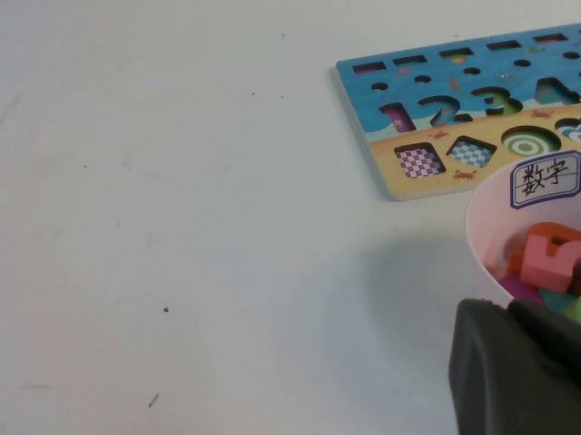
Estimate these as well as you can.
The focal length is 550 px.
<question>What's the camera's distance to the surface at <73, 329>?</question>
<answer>0.270 meters</answer>
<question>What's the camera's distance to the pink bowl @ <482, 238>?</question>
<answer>0.250 meters</answer>
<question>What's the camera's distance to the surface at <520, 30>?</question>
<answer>0.482 meters</answer>
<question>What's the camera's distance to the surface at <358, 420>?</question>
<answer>0.221 meters</answer>
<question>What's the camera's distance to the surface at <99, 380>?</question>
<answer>0.247 meters</answer>
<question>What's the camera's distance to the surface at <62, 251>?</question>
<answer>0.313 meters</answer>
